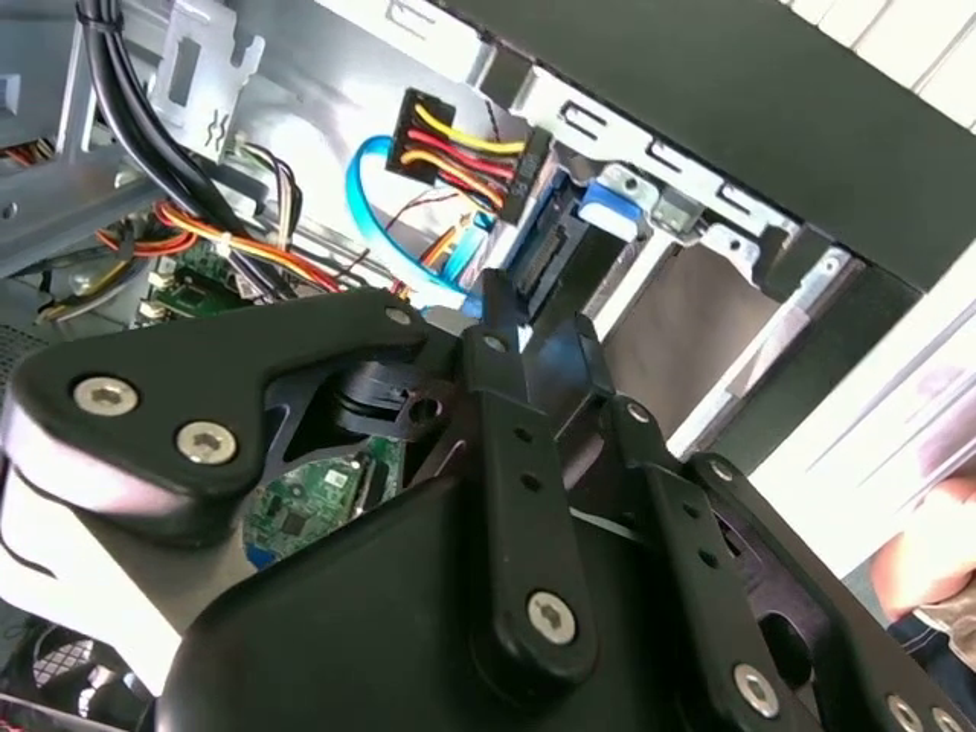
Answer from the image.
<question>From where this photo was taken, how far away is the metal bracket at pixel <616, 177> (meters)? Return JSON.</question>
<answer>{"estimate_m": 0.165}</answer>
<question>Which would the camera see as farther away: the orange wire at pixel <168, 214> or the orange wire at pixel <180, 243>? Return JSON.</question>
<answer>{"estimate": "orange wire at pixel <180, 243>"}</answer>
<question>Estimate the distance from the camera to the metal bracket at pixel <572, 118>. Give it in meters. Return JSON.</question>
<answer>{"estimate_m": 0.148}</answer>
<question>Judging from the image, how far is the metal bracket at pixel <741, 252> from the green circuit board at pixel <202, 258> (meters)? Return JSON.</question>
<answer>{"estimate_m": 0.282}</answer>
